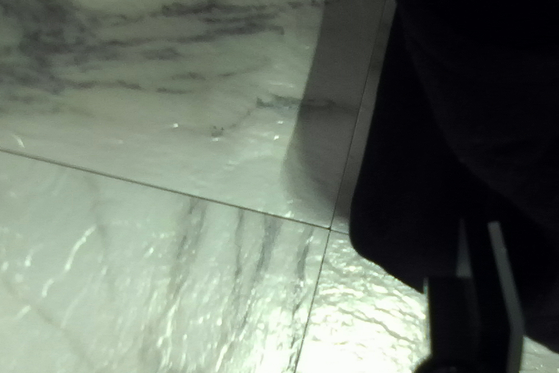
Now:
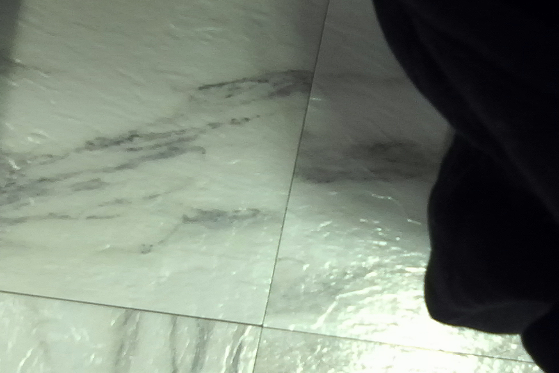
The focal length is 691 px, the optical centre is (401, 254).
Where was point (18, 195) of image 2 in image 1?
[86, 57]
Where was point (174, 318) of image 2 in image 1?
[241, 212]
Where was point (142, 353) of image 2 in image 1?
[205, 248]
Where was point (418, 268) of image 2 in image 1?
hidden
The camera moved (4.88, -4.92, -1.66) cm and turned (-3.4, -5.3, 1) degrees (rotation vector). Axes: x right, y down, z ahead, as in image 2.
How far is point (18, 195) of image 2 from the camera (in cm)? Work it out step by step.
In image 1: (86, 57)
Lens distortion: small
Corrected for the turn = (86, 57) rotated by (3.4, 5.3, -1) degrees = (152, 25)
Parallax in y = 25 - 195 = -170 px
Pixels from centre = 25 - 254 = -229 px
Depth = (focal length × move down - pixels from centre × move ahead) / parallax = (691 × (-4.92) - (-229) × (-1.66)) / (-170) = (-3399.72 - 380.14) / (-170) = -3779.86 / (-170) = 22.2 cm
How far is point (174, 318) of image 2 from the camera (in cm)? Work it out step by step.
In image 1: (241, 212)
Lens distortion: small
Corrected for the turn = (241, 212) rotated by (3.4, 5.3, -1) degrees = (305, 174)
Parallax in y = 174 - 318 = -144 px
Pixels from centre = 174 - 254 = -80 px
Depth = (focal length × move down - pixels from centre × move ahead) / parallax = (691 × (-4.92) - (-80) × (-1.66)) / (-144) = (-3399.72 - 132.8) / (-144) = -3532.52 / (-144) = 24.5 cm
